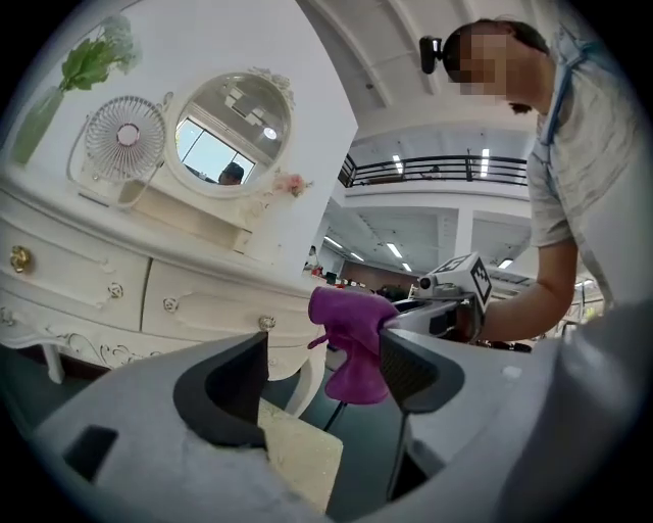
quick check: the cloth at pixel column 353, row 341 or the spot at pixel column 310, row 358 closer to cam?
Answer: cloth at pixel column 353, row 341
What depth does the camera see the spot at pixel column 310, row 398 at (centimeters)?
Answer: 41.0
Out of the spot at pixel column 321, row 116 and the spot at pixel column 406, row 161, which one is the farther away?
Answer: spot at pixel column 406, row 161
